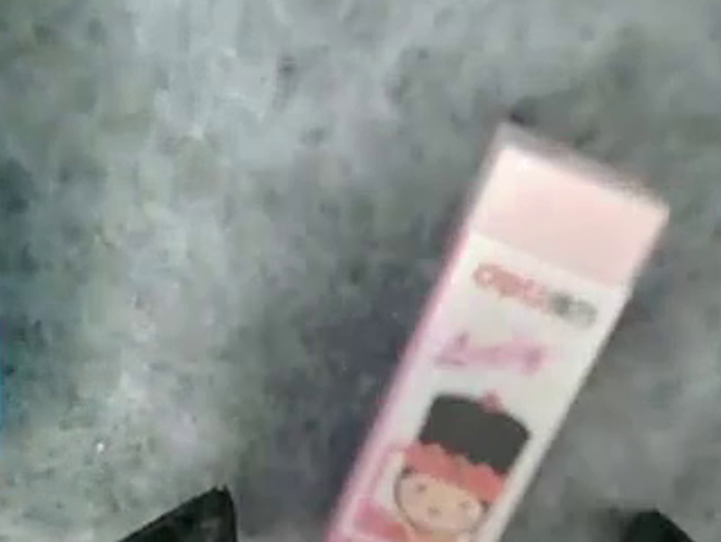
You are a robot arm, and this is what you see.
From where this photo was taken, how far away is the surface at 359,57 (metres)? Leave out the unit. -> 0.104
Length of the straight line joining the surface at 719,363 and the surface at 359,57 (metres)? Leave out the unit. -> 0.052
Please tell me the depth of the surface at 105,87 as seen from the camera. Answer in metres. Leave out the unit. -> 0.105
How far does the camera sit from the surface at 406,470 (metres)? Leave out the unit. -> 0.103
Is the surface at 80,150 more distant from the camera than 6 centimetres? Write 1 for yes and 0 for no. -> 1
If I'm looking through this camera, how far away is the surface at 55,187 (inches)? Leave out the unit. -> 4.3
